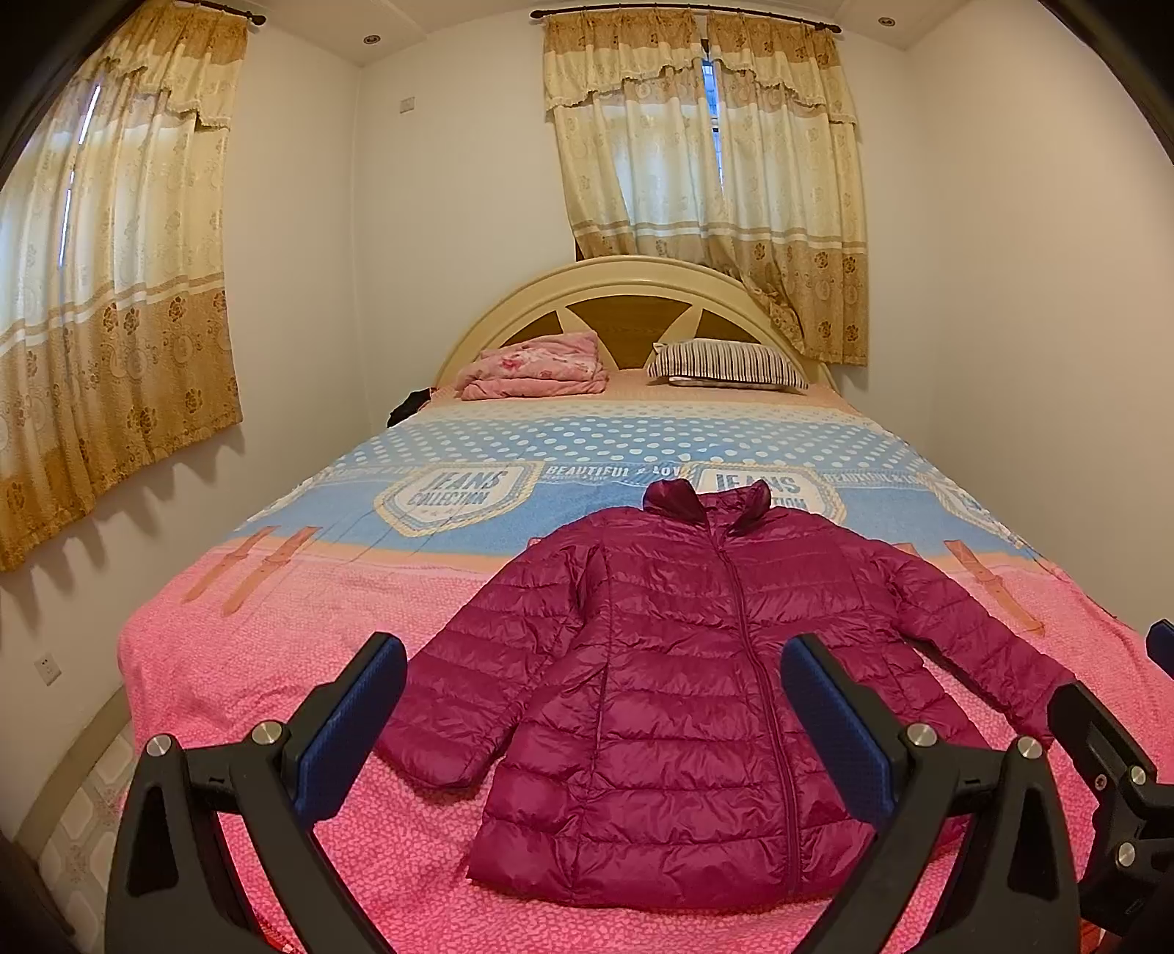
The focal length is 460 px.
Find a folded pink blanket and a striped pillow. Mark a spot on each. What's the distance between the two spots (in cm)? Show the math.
Folded pink blanket: pixel (536, 368), depth ≈ 155.1 cm
Striped pillow: pixel (734, 364), depth ≈ 157.6 cm
Difference across the image ≈ 72.9 cm
Depth difference = 157.6 - 155.1 = 2.5 cm
Total distance = sqrt(difference across the image^2 + depth difference^2) = sqrt(72.9^2 + 2.5^2) = 72.9 cm
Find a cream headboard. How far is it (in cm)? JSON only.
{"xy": [632, 276], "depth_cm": 173.5}
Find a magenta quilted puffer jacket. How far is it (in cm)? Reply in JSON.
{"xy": [661, 683], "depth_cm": 36.0}
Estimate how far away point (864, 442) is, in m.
1.029
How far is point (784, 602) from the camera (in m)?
0.446
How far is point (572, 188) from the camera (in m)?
1.599
